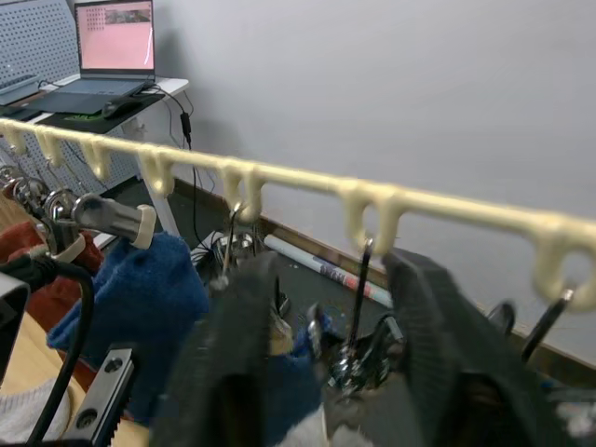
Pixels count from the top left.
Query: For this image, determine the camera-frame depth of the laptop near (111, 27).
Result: approximately 1105 millimeters
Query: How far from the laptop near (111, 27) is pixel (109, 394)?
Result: approximately 1277 millimeters
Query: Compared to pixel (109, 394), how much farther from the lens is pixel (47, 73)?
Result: approximately 1155 millimeters
